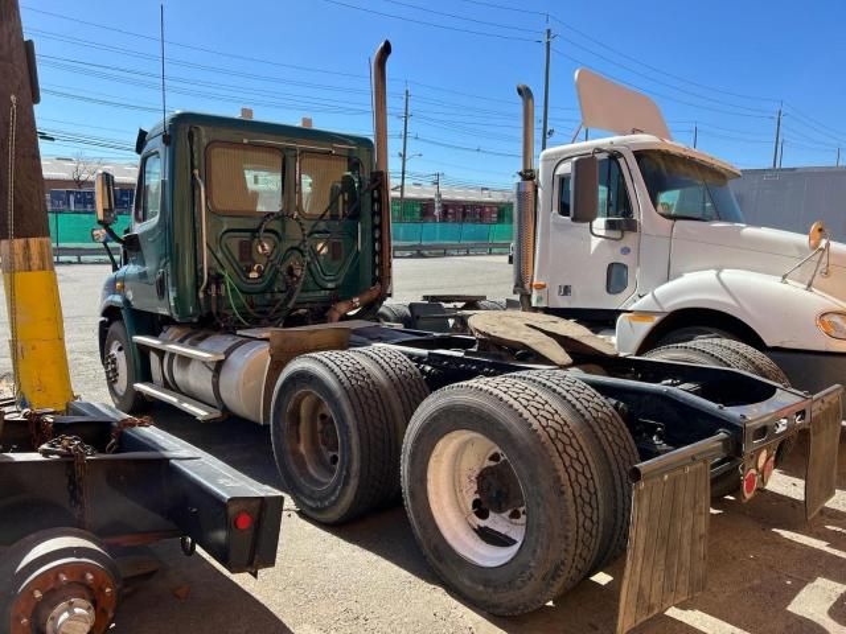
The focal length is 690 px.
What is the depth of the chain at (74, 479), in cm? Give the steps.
Edges: (42, 443), (86, 525)
Actual size ~ 38.9 cm
Apparent size = sqrt((86 - 42)**2 + (525 - 443)**2) = 93 px
Depth = focal length * actual size / apparent size = 690 * 38.9 / 93 = 288.6 cm
